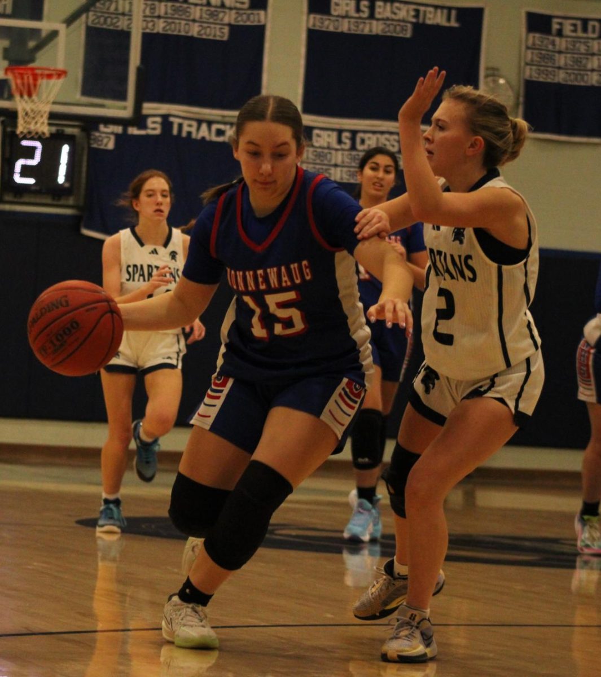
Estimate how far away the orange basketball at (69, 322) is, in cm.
679.7
